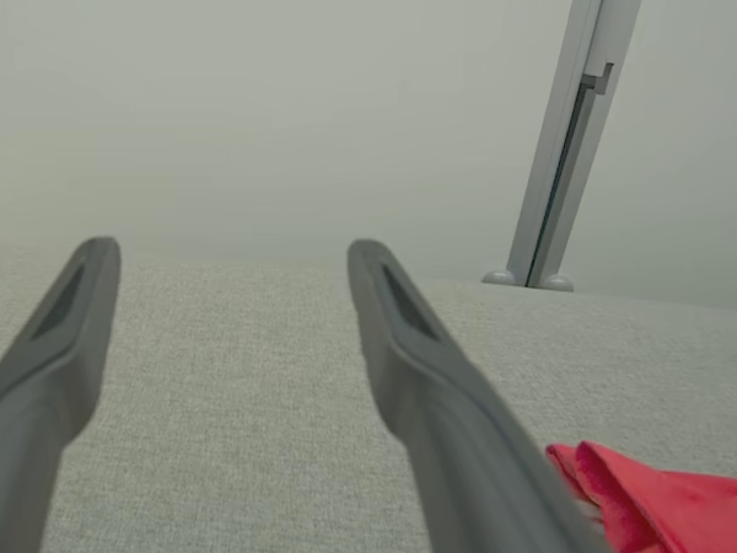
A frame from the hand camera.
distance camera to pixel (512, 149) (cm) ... 75.6
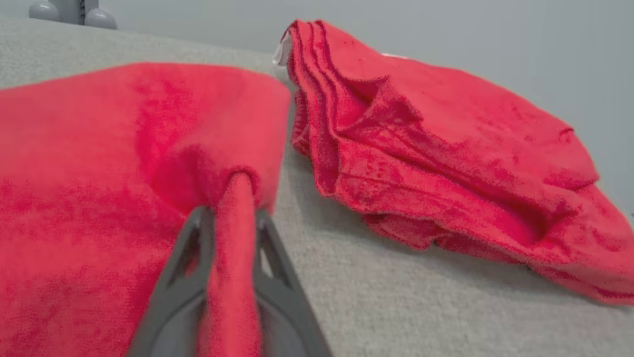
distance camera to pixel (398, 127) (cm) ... 17.9
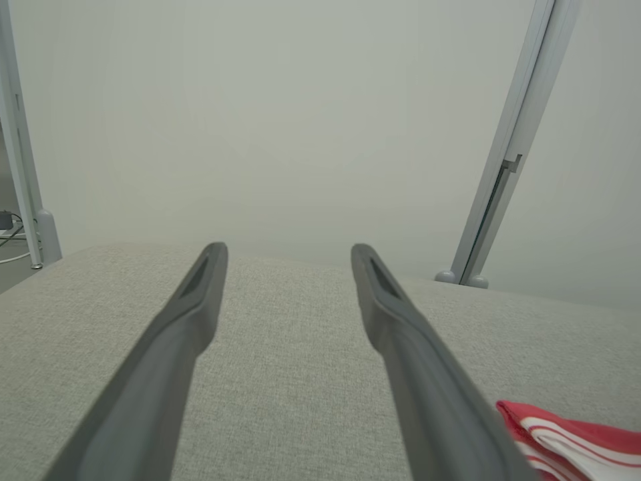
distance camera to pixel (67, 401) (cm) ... 21.6
